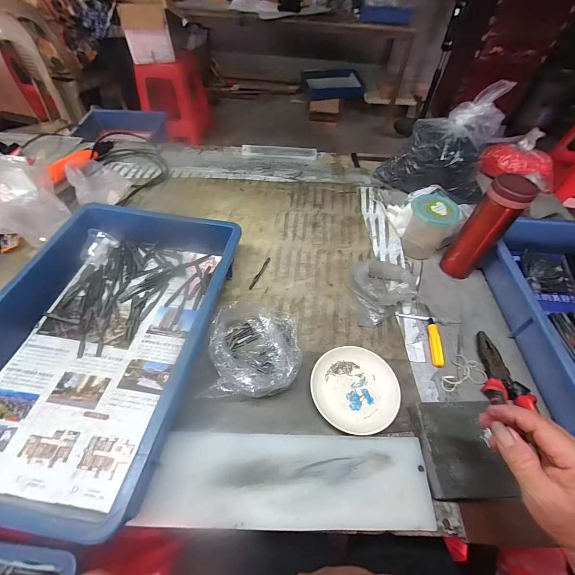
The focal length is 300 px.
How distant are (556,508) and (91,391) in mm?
494

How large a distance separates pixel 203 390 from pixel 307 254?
0.32m

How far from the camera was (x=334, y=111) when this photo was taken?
7.565ft

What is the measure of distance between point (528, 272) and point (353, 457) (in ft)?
1.58

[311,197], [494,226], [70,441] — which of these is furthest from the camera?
[311,197]

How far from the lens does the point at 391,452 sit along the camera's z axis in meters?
0.37

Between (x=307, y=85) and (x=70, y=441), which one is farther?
(x=307, y=85)

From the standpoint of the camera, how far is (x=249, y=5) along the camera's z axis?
1.92 m

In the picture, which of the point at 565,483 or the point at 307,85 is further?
the point at 307,85

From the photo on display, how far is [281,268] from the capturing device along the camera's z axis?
1.842 ft

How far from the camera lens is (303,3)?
1984 millimetres

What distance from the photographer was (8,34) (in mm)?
1139

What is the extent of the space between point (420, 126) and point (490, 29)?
7.204ft

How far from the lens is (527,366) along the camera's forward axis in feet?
1.51

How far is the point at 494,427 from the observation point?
0.26 meters

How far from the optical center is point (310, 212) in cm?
66.8

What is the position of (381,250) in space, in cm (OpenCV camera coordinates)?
(19.1, -7.4, 60.4)

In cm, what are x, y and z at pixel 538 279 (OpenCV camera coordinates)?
(45.7, -1.5, 54.3)

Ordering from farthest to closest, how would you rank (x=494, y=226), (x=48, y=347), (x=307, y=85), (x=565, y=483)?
(x=307, y=85) → (x=494, y=226) → (x=48, y=347) → (x=565, y=483)

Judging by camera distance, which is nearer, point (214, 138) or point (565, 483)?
point (565, 483)

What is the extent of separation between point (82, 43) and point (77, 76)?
0.16 metres

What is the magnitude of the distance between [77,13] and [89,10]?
2.50 inches

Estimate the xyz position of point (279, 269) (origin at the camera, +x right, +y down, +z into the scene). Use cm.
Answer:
(-1.6, -3.3, 56.0)
